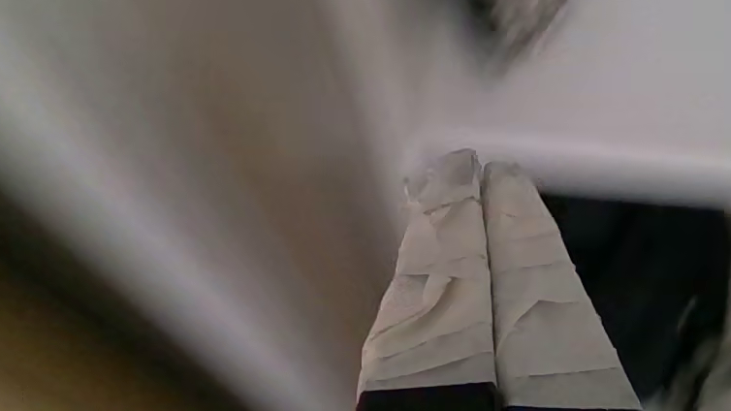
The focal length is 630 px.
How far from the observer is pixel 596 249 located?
821 mm

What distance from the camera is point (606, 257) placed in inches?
32.01

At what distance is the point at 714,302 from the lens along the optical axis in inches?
29.93

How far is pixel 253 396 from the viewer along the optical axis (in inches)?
20.62

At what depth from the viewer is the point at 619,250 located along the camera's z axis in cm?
81.5

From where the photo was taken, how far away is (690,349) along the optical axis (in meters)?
0.740

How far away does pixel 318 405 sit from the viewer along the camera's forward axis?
1.767 ft
